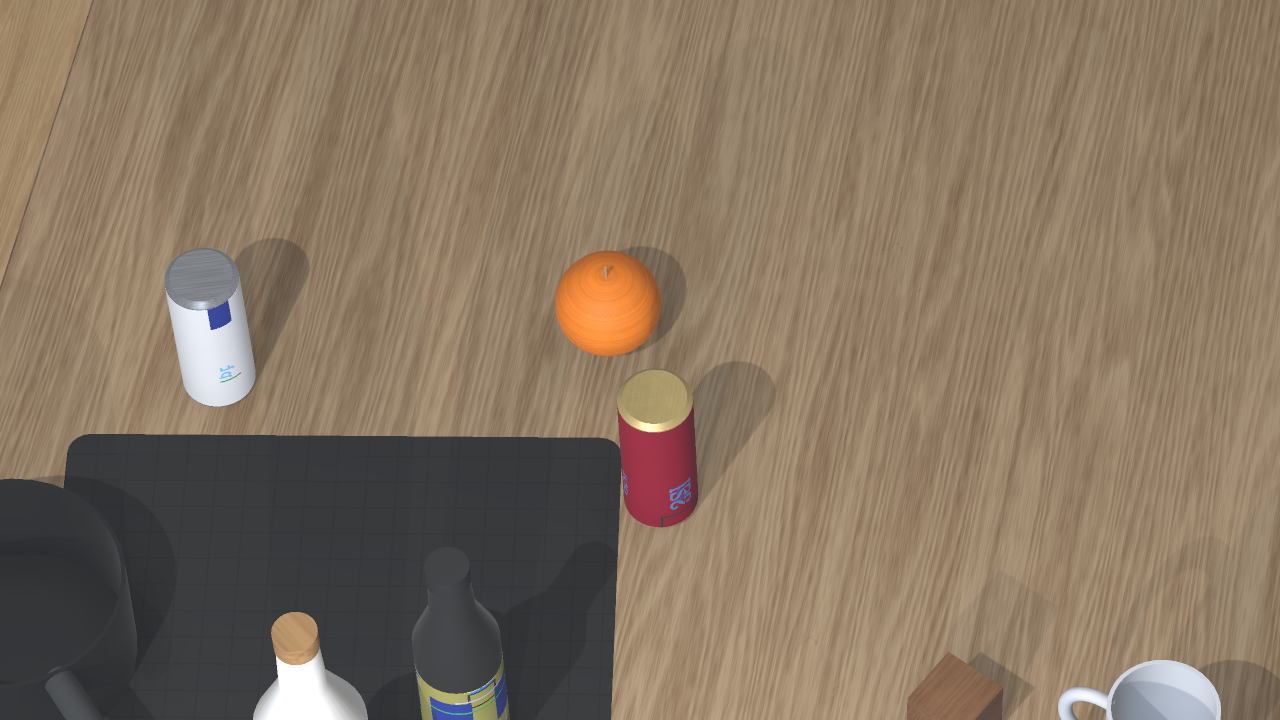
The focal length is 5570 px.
I'd like the distance from the camera to the can located at (x=210, y=327). Reply in plain English.
It's 3.95 m away.
Based on this photo, what's the distance between the can located at (x=210, y=327) and the bottle located at (x=457, y=647)? Reply in plain English.
The distance is about 0.36 m.
At what distance from the camera does the spot at pixel (x=213, y=685) appear? Reply in plain English.
The depth is 3.91 m.
